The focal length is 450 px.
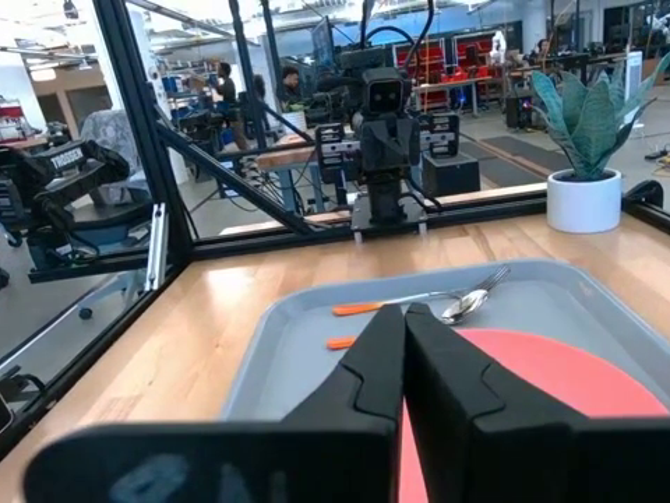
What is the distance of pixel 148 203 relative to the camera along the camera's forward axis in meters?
0.782

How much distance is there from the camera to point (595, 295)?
0.438 metres

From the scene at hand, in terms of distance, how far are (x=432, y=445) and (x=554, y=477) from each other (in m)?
0.039

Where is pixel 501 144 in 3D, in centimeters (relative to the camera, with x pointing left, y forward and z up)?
(-156.2, 413.4, 99.8)

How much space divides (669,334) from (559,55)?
471.3 cm

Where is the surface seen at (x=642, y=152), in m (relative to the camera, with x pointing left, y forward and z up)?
(-2.705, 3.793, 0.865)

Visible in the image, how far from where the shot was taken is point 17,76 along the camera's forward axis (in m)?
4.151

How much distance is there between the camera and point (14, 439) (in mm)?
409

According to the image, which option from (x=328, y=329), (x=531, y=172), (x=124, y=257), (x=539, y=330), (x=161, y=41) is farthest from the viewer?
(x=161, y=41)

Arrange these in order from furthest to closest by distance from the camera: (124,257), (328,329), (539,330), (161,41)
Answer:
1. (161,41)
2. (124,257)
3. (328,329)
4. (539,330)

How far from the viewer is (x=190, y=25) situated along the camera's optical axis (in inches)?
162.96

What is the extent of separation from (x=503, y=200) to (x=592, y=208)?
0.588 feet

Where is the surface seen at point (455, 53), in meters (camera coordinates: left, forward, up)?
(-1.192, 4.373, 1.943)

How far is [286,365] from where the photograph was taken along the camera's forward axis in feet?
1.442

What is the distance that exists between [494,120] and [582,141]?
14.757ft

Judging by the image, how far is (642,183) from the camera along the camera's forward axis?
2.206 ft

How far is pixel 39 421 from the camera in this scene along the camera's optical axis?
432mm

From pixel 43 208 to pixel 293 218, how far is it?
353 mm

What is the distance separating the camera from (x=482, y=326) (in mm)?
441

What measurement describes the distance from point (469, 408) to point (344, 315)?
1.472ft

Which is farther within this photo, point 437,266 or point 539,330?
point 437,266

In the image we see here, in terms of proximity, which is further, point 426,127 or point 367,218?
point 367,218

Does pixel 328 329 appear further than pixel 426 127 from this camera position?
No
